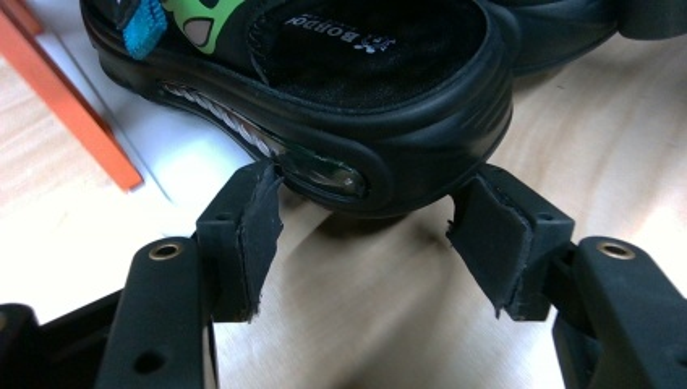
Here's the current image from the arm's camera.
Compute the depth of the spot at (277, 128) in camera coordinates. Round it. 8cm
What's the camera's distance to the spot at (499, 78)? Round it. 8cm
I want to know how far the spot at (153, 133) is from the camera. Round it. 13cm
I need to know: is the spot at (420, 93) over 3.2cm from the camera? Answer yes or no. yes
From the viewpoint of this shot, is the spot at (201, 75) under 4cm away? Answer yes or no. no
